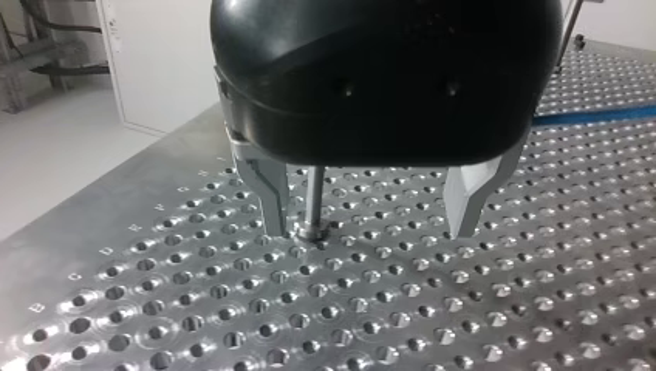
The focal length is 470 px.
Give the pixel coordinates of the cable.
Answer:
(588, 115)

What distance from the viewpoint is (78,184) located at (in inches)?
55.08

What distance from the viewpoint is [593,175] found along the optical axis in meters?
0.330

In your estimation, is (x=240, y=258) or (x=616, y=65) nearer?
(x=240, y=258)

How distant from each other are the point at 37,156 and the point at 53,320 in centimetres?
155.2

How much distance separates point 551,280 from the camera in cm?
24.2

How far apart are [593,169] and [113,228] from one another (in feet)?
1.039

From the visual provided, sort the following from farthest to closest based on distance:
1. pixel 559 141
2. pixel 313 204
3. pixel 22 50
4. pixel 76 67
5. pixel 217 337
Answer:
pixel 76 67
pixel 22 50
pixel 559 141
pixel 313 204
pixel 217 337

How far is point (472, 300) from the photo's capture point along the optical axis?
22.6 centimetres

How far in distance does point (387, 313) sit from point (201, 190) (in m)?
0.134

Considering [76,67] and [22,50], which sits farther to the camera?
[76,67]

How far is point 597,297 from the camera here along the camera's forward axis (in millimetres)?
234

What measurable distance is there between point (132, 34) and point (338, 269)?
1.476m

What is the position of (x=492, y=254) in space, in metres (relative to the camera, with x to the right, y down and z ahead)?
(0.086, 0.029, 0.254)

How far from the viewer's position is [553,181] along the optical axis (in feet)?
1.051

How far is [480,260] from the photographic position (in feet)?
0.819

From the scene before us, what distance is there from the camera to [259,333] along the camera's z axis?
20.1 cm

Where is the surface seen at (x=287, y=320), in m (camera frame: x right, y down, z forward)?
(-0.020, 0.053, 0.207)
